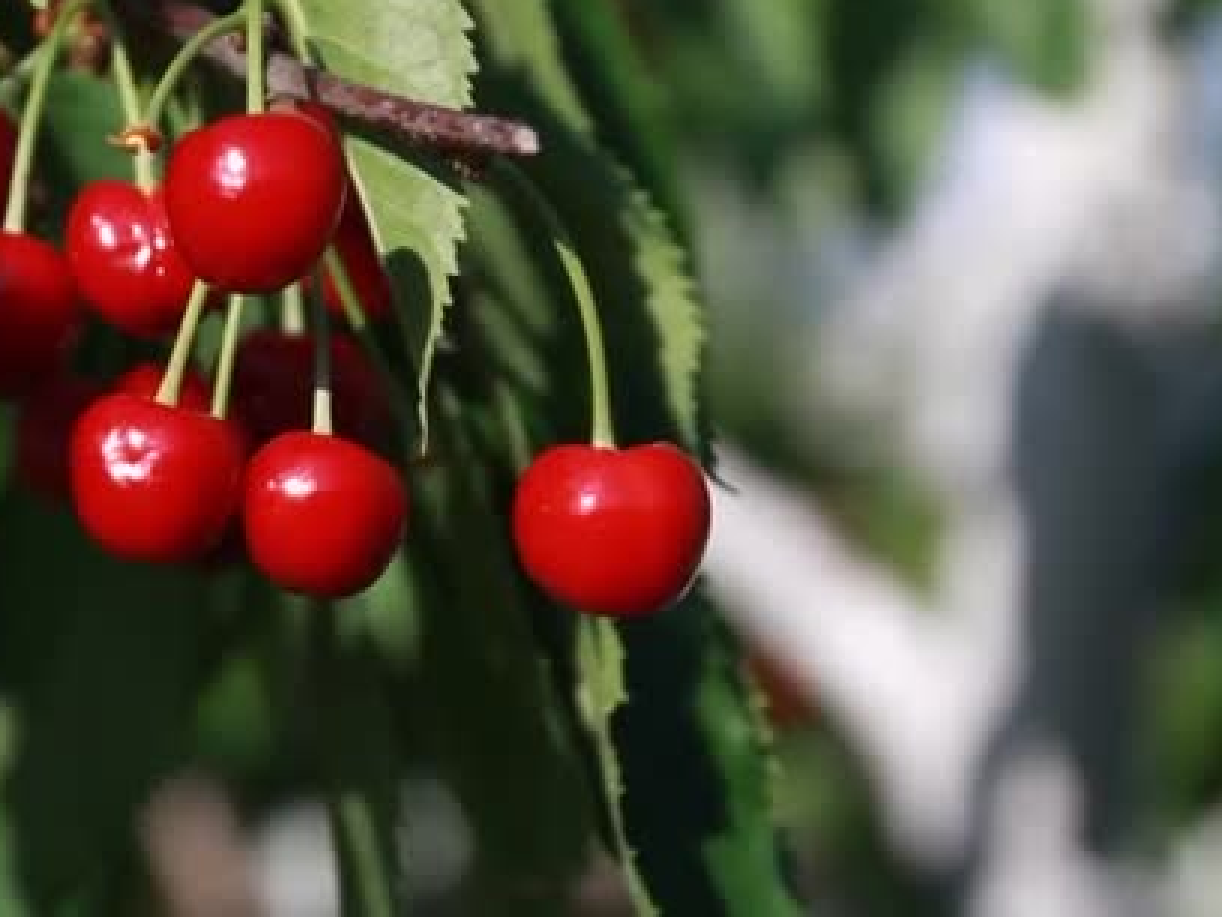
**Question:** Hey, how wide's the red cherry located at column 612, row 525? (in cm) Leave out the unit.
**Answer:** 2.1

